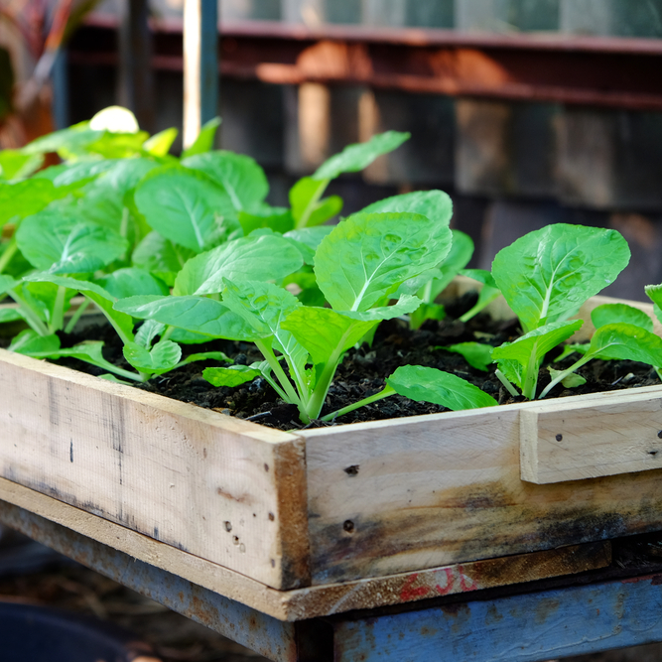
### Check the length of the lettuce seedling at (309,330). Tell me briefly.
around 25.1 cm

